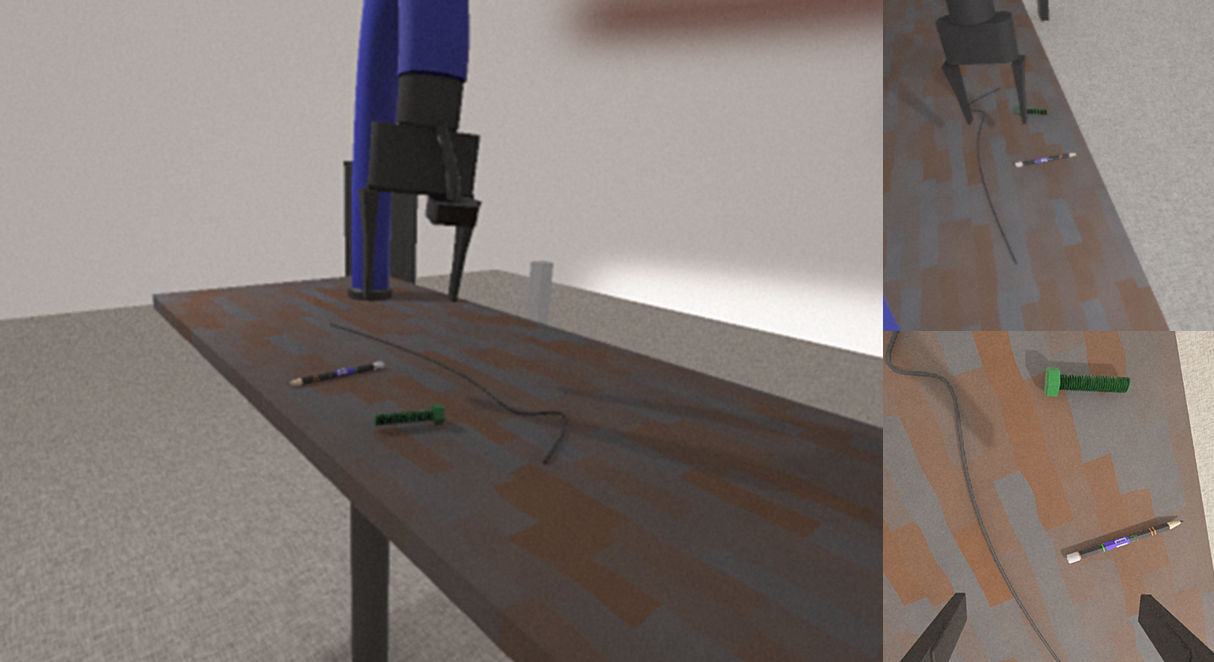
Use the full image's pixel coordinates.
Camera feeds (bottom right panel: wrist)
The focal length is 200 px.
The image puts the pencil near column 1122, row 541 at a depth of eight inches.
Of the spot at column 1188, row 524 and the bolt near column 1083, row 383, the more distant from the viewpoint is the spot at column 1188, row 524.
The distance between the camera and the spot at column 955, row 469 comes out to seven inches.
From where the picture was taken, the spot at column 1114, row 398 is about seven inches away.
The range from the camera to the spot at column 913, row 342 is six inches.
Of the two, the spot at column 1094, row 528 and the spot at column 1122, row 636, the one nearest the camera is the spot at column 1094, row 528.
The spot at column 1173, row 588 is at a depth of nine inches.
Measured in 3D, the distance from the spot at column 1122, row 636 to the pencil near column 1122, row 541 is five inches.
